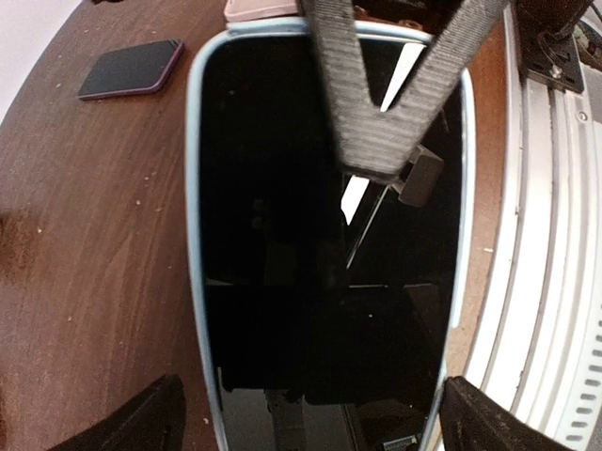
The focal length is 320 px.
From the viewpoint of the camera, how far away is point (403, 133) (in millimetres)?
66

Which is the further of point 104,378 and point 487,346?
point 104,378

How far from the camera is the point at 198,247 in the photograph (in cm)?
7.6

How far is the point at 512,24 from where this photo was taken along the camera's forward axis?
0.227 metres

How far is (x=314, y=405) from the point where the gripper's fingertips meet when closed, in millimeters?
6

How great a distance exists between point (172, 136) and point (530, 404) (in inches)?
13.72

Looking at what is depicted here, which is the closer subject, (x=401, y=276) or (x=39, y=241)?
(x=401, y=276)

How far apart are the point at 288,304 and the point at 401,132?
5.0 centimetres

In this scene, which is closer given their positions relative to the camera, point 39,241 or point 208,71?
point 208,71

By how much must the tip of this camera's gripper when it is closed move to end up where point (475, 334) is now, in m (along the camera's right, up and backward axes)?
(0.107, -0.011, -0.087)

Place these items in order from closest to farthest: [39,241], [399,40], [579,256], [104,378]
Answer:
[399,40] → [579,256] → [104,378] → [39,241]

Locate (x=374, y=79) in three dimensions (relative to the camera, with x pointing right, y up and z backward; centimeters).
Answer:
(1.5, 3.6, -6.5)

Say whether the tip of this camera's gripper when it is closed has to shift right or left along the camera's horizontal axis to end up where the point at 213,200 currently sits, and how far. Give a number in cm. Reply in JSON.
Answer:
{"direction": "left", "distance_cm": 2.5}

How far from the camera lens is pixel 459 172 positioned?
0.073 metres

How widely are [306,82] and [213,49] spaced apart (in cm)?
2.6

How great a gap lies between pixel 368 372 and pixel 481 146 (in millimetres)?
195

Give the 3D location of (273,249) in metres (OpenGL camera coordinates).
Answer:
(-0.009, -0.003, -0.077)

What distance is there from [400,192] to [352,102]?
0.079 feet

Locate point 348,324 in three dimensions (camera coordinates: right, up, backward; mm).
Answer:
(10, -24, -82)

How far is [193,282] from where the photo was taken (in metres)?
0.078

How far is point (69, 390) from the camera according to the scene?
0.214 metres

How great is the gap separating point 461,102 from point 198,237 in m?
0.075

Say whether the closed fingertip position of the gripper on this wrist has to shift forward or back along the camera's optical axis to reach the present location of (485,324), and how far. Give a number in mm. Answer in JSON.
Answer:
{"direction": "forward", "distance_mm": 85}

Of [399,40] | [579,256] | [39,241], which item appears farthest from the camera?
[39,241]

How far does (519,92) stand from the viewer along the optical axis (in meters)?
0.211

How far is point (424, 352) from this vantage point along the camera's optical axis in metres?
0.084

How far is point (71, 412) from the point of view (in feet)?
0.684
